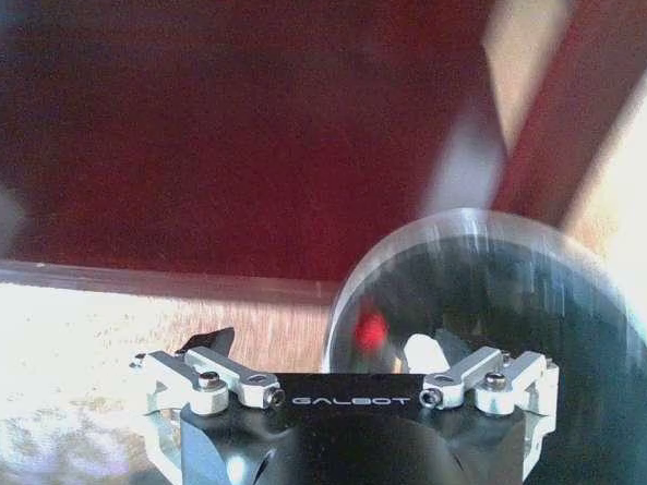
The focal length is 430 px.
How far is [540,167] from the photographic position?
0.363 m

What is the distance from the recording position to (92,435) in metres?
0.496

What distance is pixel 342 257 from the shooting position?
1.743 feet

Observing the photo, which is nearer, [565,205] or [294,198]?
[565,205]

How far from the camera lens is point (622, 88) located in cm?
30.5

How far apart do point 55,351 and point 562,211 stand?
0.614 m

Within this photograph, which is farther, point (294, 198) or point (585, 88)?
point (294, 198)

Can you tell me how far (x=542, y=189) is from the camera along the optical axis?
0.381 m

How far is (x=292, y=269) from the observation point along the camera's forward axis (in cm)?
52.2

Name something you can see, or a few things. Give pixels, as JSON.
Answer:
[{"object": "small round dark trash bin", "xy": [518, 301]}]

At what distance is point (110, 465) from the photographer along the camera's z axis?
48.0cm

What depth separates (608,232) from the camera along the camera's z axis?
63.2 centimetres

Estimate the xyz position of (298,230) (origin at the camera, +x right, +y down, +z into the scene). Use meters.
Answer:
(-0.032, -0.016, 0.549)

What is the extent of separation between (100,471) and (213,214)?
1.058ft

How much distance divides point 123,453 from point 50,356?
0.165 m

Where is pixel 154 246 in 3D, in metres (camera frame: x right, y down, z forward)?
(-0.208, 0.005, 0.521)

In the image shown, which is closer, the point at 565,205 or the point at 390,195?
the point at 565,205

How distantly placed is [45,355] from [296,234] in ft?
1.181
